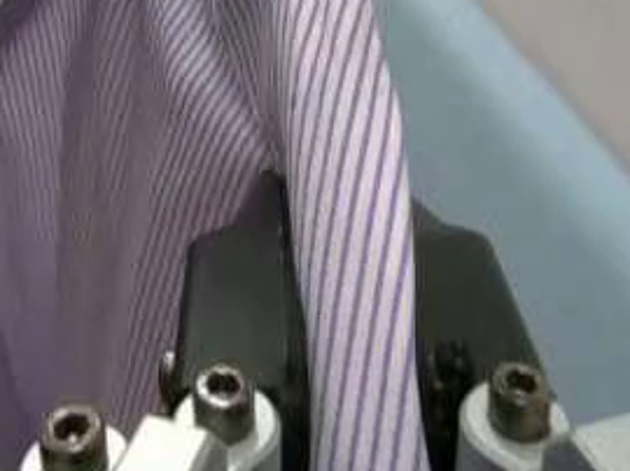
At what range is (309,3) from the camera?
128 mm

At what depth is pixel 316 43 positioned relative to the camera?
0.126 meters

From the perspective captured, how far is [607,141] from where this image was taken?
0.888 meters

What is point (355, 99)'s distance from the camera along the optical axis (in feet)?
0.402
